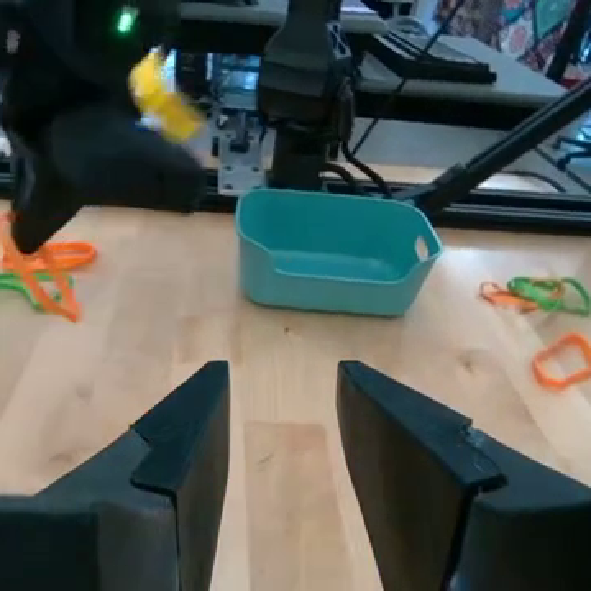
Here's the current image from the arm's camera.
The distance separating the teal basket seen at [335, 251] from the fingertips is 37.6 centimeters.
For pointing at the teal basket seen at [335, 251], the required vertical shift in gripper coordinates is down.
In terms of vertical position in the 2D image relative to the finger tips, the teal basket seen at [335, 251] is further up.
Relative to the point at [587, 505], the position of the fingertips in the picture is higher.
